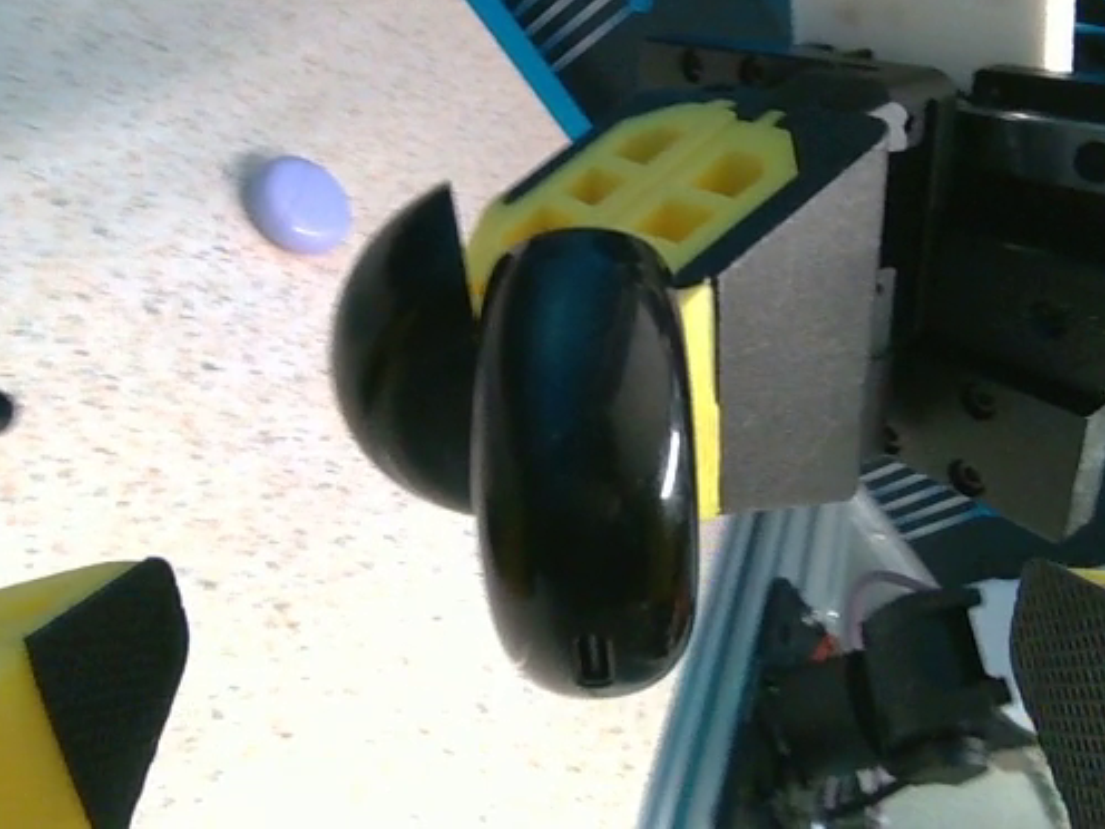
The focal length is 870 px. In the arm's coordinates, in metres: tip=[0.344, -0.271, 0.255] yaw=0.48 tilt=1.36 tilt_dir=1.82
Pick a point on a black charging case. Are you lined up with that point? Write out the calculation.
Black charging case: at (575, 473)
Going straight down, the gripper lands: below the picture
Offset right in the picture ≈ -0.023 m
Offset up in the picture ≈ -0.003 m
Picture right, in the arm's axes = (cos(yaw), sin(yaw)) = (cos(0.48), sin(0.48)) = (0.887, 0.462)
Picture up, in the arm's axes = (-sin(yaw), cos(yaw)) = (-0.462, 0.887)
Move = offset right · picture right + offset up · picture up = -0.023 · (0.887, 0.462) + (-0.003) · (-0.462, 0.887) = (-0.019, -0.013) m
New position = tip + move = (0.344, -0.271) + (-0.019, -0.013) = (0.325, -0.284) m
Length of the move = √((-0.019)² + (-0.013)²) = 0.023 m
Lined up (within 0.02 m)? 0.023 ≥ 0.02, so no
